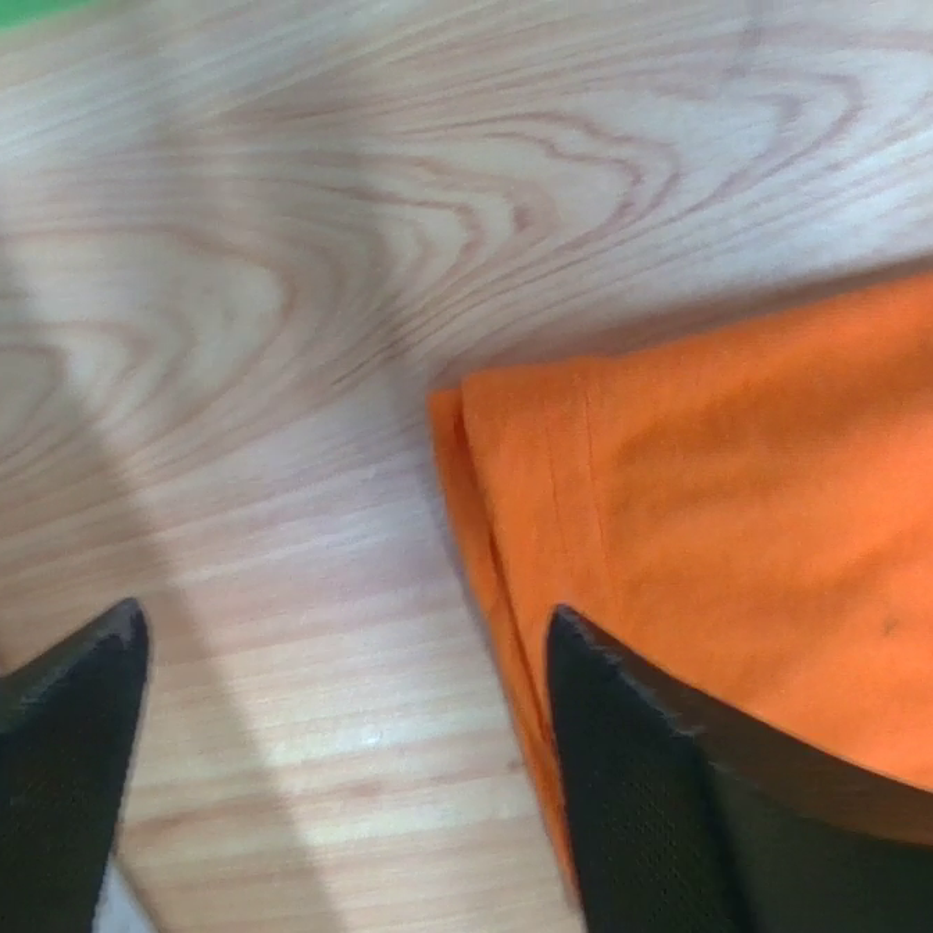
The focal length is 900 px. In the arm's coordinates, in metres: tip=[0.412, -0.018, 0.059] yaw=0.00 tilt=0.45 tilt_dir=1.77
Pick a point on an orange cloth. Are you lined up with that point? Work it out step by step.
Orange cloth: pixel (869, 497)
Spot straight below the gripper: (366, 509)
Offset right in the image ≈ 0.099 m
Offset up in the image ≈ 0.009 m
Image right, in the arm's axes = (cos(yaw), sin(yaw)) = (cos(0.00), sin(0.00)) = (1.000, 0.000)
Image up, in the arm's axes = (-sin(yaw), cos(yaw)) = (0.000, 1.000)
Move = offset right × image right + offset up × image up = 0.099 × (1.000, 0.000) + 0.009 × (0.000, 1.000) = (0.099, 0.009) m
Goal = tip + move = (0.412, -0.018) + (0.099, 0.009) = (0.511, -0.009) m
Length of the move = √(0.099² + 0.009²) = 0.099 m
Lined up (within 0.02 m)? 0.099 ≥ 0.02, so no
